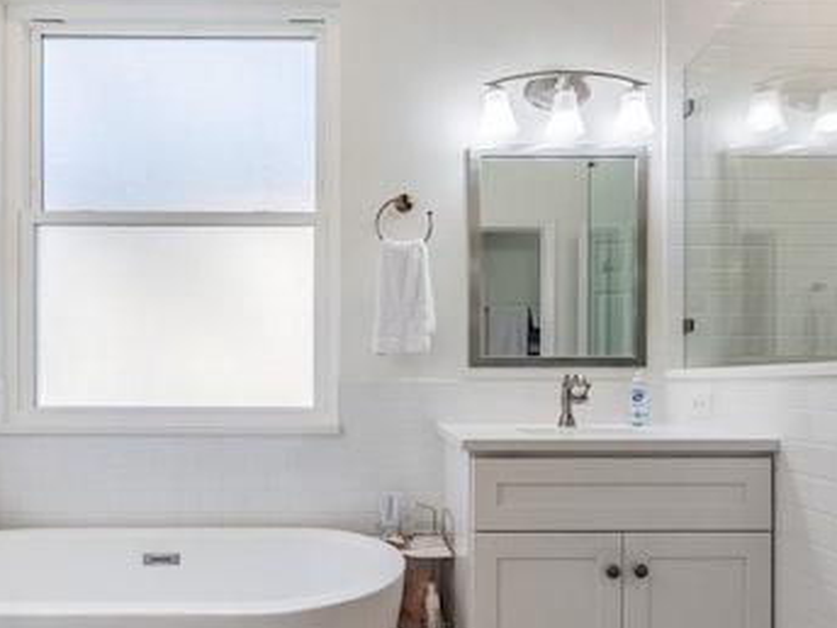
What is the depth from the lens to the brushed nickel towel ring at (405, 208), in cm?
234.2
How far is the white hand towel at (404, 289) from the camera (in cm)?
227.9
